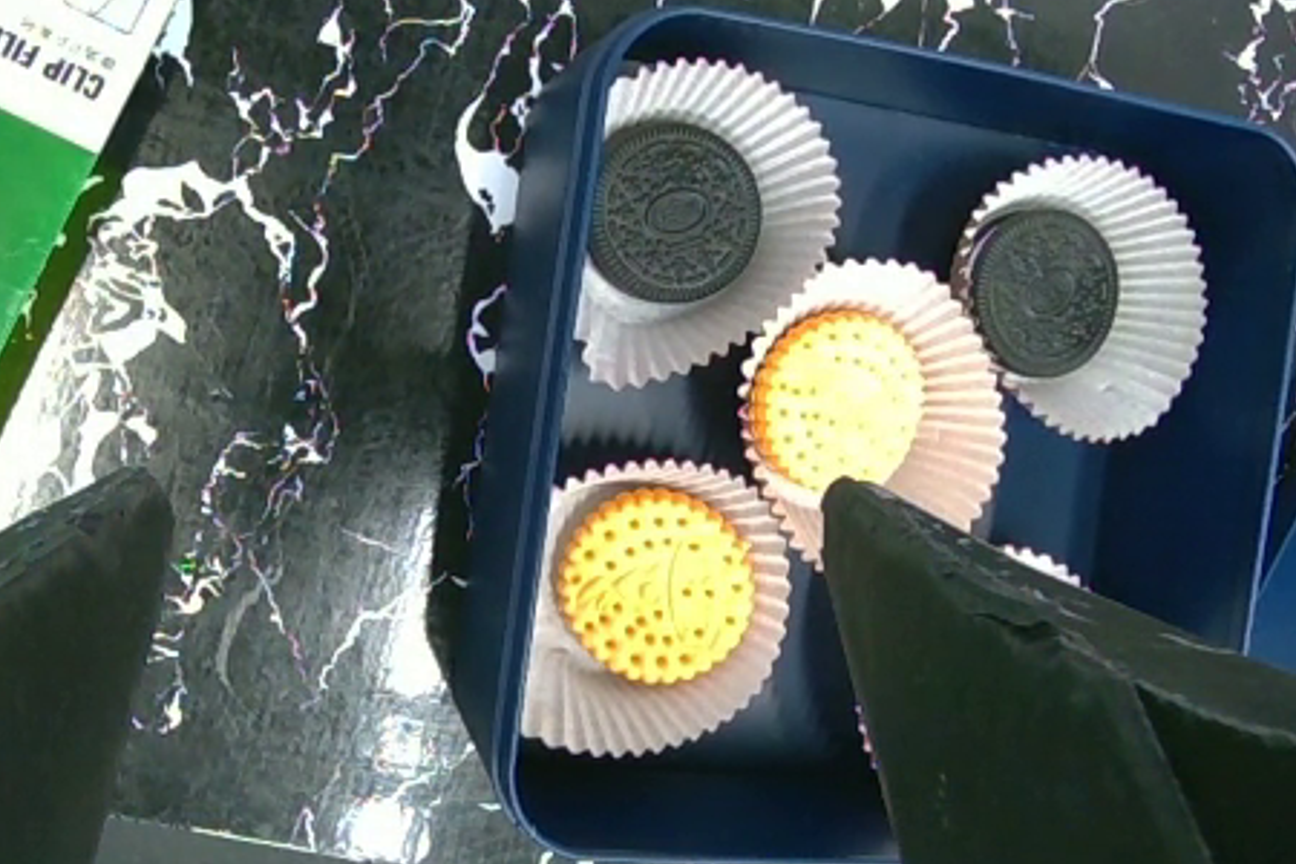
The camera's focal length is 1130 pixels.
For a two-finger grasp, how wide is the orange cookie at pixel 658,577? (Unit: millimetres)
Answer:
roughly 49 mm
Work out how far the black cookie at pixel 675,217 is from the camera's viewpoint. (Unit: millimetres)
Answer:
roughly 280 mm
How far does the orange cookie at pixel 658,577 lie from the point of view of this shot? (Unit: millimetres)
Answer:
roughly 280 mm
